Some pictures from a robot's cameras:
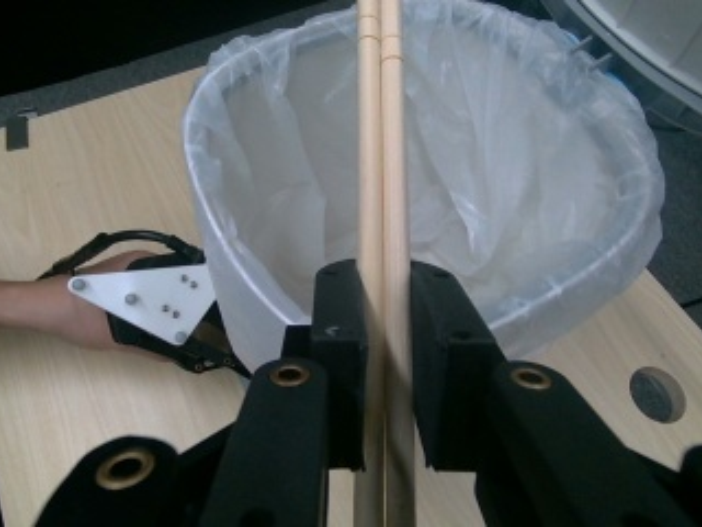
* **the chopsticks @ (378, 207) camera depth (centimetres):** 11.7
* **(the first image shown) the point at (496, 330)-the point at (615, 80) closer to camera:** point at (496, 330)
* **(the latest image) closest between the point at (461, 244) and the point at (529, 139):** point at (529, 139)
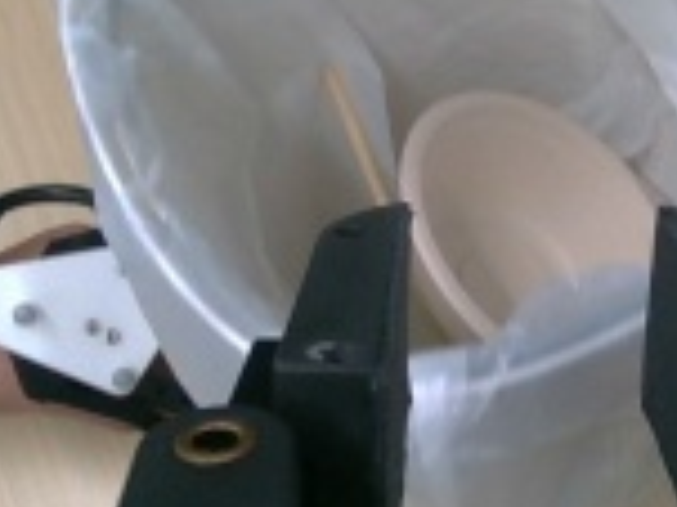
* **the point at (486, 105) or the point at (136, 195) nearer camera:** point at (136, 195)
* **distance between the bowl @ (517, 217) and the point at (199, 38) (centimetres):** 18.1
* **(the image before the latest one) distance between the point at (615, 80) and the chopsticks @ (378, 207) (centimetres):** 19.4
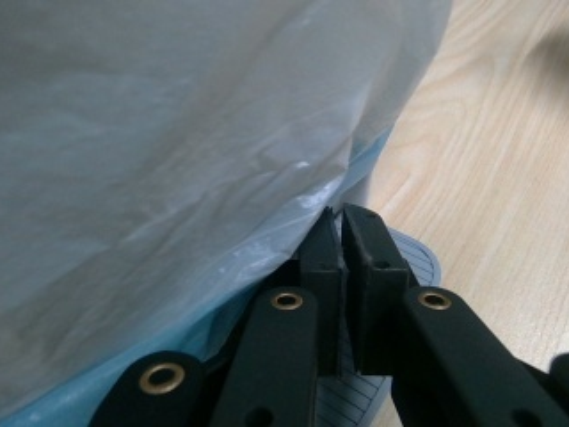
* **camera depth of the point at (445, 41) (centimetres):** 25.7
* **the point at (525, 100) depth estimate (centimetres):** 20.4
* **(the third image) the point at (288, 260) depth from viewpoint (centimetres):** 8.2
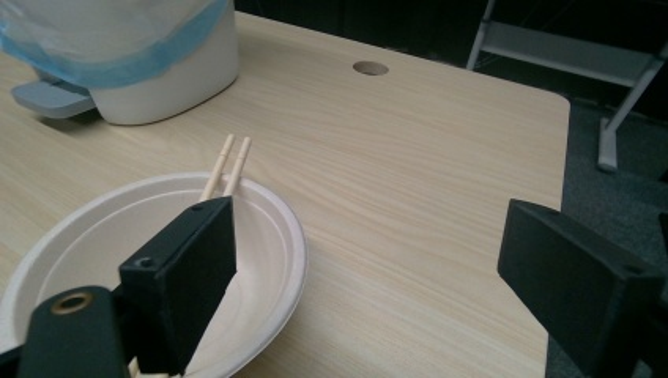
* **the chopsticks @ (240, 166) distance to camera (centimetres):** 21.1
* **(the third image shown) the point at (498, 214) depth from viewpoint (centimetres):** 15.3
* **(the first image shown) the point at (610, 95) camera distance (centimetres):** 23.9
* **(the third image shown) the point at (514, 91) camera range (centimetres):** 21.0
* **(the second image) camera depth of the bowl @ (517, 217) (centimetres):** 41.0
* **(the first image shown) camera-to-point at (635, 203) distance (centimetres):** 21.8
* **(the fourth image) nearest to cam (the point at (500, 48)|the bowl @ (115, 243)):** bowl @ (115, 243)
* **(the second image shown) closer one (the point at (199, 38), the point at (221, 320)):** point at (221, 320)
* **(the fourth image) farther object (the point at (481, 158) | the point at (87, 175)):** point at (481, 158)
